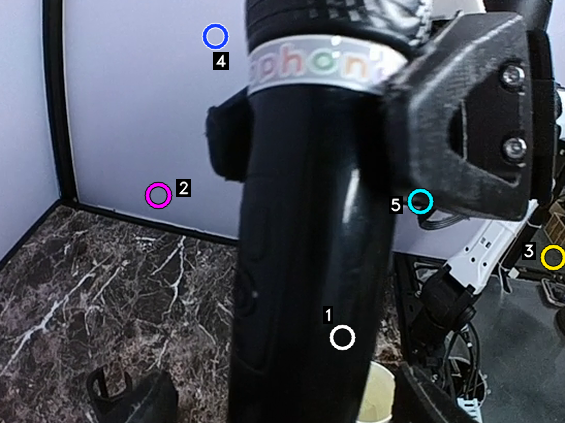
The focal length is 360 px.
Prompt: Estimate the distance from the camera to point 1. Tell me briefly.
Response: About 6.6 cm from the camera.

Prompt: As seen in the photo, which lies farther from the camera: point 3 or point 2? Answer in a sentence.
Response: My answer is point 3.

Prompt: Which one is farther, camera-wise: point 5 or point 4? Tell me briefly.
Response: point 4

